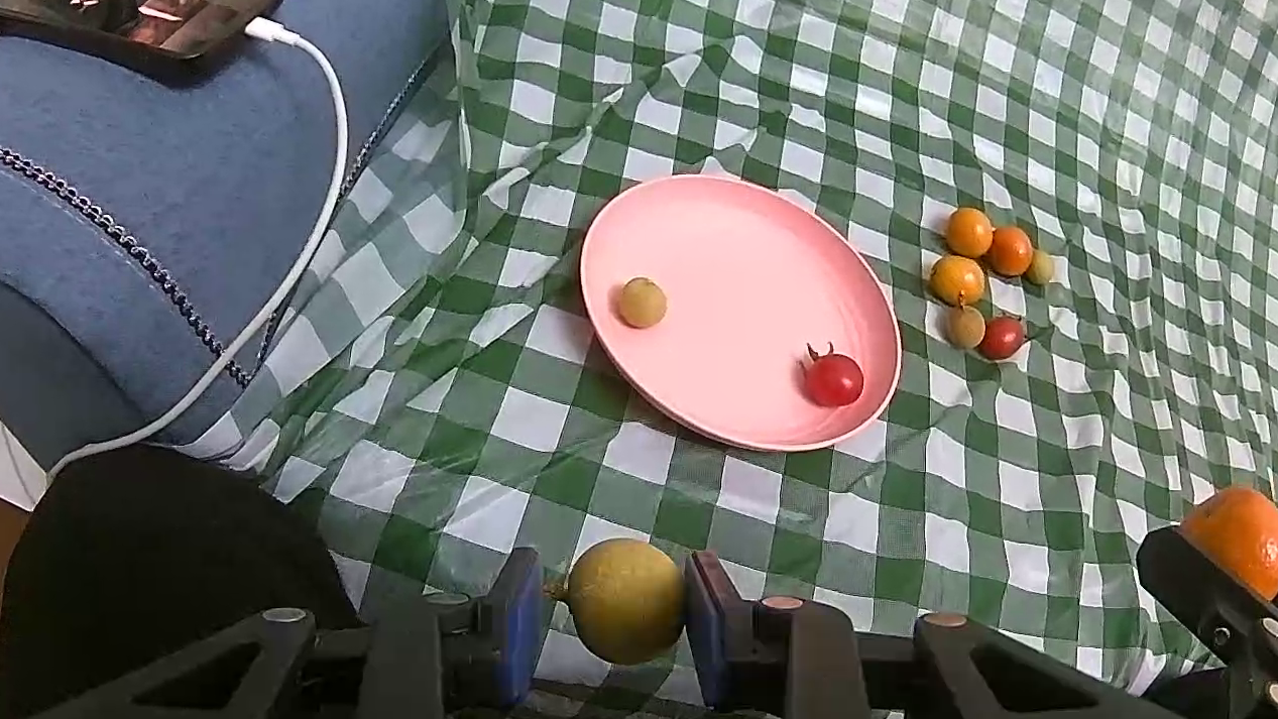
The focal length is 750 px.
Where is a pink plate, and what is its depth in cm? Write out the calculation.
Location: (758, 277)
Opposite edges: (588, 229), (889, 398)
Size in pixels = √((889 - 588)² + (398 - 229)²) = 345 px
Physical size ≈ 19.6 cm
Depth = focal length × physical size / size in pixels = 750 × 19.6 / 345 = 42.6 cm
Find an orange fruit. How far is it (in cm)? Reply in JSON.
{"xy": [1240, 528], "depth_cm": 14.0}
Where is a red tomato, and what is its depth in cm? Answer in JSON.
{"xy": [830, 373], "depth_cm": 40.7}
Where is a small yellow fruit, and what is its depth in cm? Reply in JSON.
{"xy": [640, 306], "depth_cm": 40.3}
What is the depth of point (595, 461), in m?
0.368
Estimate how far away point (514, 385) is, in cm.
37.9
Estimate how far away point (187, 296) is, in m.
0.242
